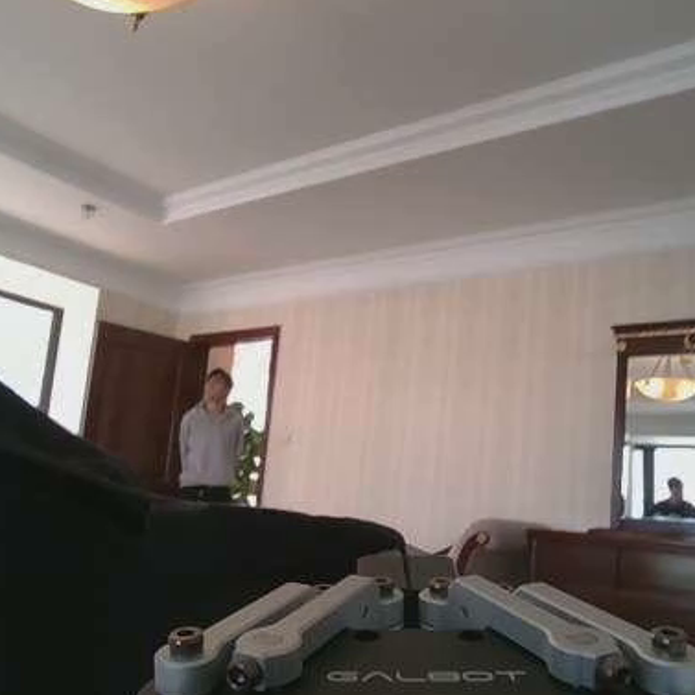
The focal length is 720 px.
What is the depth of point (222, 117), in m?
3.296
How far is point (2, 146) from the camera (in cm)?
358.0
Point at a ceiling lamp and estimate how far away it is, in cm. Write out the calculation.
Position in the image: (671, 386)
Opposite edges: (655, 398), (688, 366)
Size in the image = √((688 − 655)² + (398 − 366)²) = 46 px
Real size ≈ 20.7 cm
Depth = focal length × real size / size in the image = 720 × 20.7 / 46 = 324.0 cm
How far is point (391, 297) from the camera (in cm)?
448.8
